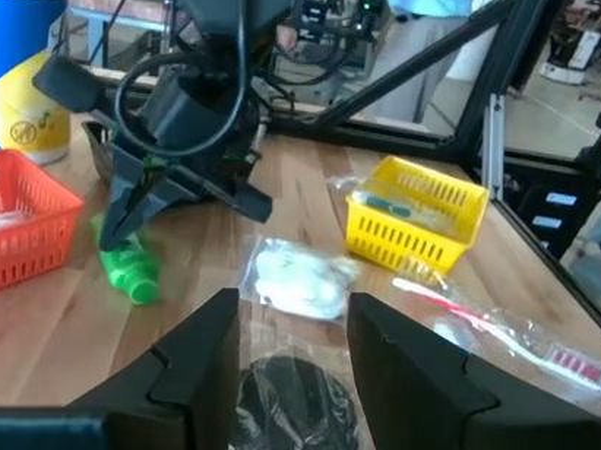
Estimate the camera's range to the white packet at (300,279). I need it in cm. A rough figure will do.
37 cm

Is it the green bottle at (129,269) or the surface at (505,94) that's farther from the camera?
the surface at (505,94)

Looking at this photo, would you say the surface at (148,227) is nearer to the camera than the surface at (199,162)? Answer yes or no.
no

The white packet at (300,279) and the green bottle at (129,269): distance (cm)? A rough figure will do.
13 cm

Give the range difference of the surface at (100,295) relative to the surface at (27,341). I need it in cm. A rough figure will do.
5 cm

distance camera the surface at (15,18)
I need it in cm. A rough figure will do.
39 cm

